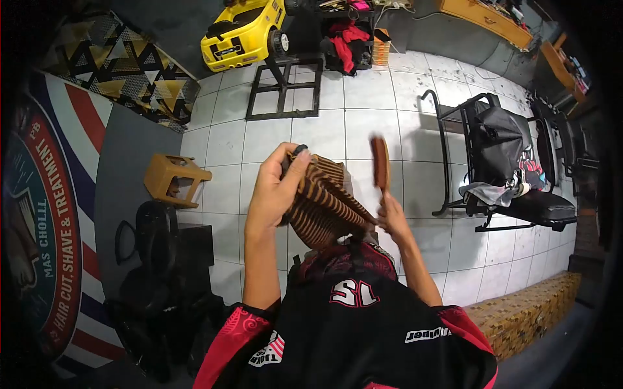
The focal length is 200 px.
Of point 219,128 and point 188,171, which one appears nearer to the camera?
point 188,171

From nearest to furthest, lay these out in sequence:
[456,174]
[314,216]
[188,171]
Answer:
[314,216] → [456,174] → [188,171]

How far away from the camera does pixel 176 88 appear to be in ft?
4.621

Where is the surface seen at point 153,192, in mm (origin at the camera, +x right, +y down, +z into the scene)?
(-1121, -52, 1128)

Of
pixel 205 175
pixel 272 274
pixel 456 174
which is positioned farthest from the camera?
pixel 205 175

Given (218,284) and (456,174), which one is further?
(218,284)

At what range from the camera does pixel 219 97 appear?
1646 mm

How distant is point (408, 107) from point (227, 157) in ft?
4.884

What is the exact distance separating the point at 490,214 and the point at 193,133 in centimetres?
230.5

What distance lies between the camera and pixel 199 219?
1564mm

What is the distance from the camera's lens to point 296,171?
254 mm

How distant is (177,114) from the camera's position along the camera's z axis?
5.077 feet

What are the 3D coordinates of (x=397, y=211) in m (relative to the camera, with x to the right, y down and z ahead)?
(0.213, 0.030, 0.442)

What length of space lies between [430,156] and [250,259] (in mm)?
1363

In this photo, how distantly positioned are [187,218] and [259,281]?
1.673 m

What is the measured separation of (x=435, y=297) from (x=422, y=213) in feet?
3.290

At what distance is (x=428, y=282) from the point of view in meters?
0.356

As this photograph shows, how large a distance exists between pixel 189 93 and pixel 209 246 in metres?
1.551

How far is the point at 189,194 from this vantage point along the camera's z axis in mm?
1433

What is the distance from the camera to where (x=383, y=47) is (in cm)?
108.3

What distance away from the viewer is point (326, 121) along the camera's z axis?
53.79 inches

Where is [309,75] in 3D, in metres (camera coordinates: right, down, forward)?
(0.011, -1.017, 1.405)
